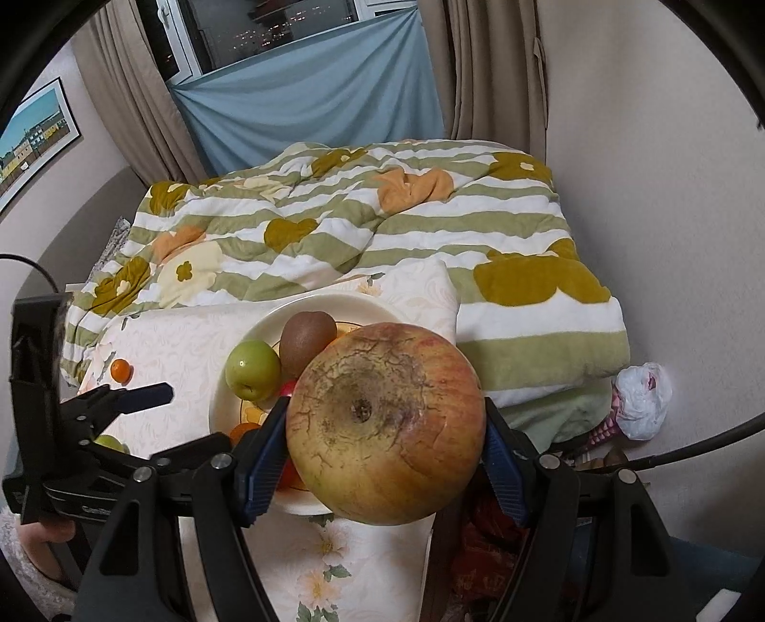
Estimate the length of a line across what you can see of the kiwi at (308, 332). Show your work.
Real size ≈ 5.8 cm
Edges: (281, 361), (326, 313)
Size in pixels = √((326 − 281)² + (361 − 313)²) = 66 px
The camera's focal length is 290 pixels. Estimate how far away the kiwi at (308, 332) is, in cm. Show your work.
Depth = focal length × real size ÷ size in pixels = 290 × 5.8 ÷ 66 = 25.5 cm
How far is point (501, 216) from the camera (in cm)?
61.8
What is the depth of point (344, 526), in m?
0.19
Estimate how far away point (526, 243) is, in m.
0.57
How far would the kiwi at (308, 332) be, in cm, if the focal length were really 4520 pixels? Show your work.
Depth = focal length × real size ÷ size in pixels = 4520 × 5.8 ÷ 66 = 397.2 cm
